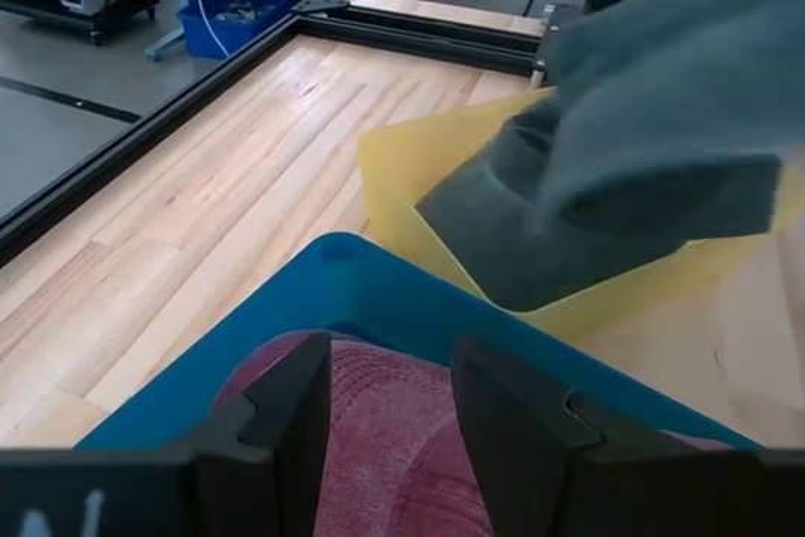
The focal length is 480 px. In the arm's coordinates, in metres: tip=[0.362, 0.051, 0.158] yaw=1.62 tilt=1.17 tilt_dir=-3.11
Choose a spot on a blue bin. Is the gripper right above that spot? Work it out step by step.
Blue bin: pixel (348, 290)
Going straight down, the gripper lands at: (370, 525)
Offset right in the picture: about -0.008 m
Offset up in the picture: about 0.148 m
Picture right, in the arm's axes = (cos(yaw), sin(yaw)) = (cos(1.62), sin(1.62)) = (-0.049, 0.999)
Picture up, in the arm's axes = (-sin(yaw), cos(yaw)) = (-0.999, -0.049)
Move = offset right * picture right + offset up * picture up = -0.008 * (-0.049, 0.999) + 0.148 * (-0.999, -0.049) = (-0.147, -0.015) m
Target = tip + move = (0.362, 0.051) + (-0.147, -0.015) = (0.215, 0.036) m
Distance to move = sqrt((-0.147)^2 + (-0.015)^2) = 0.148 m
Lined up (within 0.02 m)? 0.148 >= 0.02, so no
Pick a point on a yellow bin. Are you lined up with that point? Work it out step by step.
Yellow bin: pixel (413, 151)
Going straight down, the gripper lands at: (370, 525)
Offset right in the picture: about 0.044 m
Offset up in the picture: about 0.286 m
Picture right, in the arm's axes = (cos(yaw), sin(yaw)) = (cos(1.62), sin(1.62)) = (-0.049, 0.999)
Picture up, in the arm's axes = (-sin(yaw), cos(yaw)) = (-0.999, -0.049)
Move = offset right * picture right + offset up * picture up = 0.044 * (-0.049, 0.999) + 0.286 * (-0.999, -0.049) = (-0.288, 0.030) m
Target = tip + move = (0.362, 0.051) + (-0.288, 0.030) = (0.074, 0.081) m
Distance to move = sqrt((-0.288)^2 + 0.030^2) = 0.290 m
Lined up (within 0.02 m)? 0.290 >= 0.02, so no
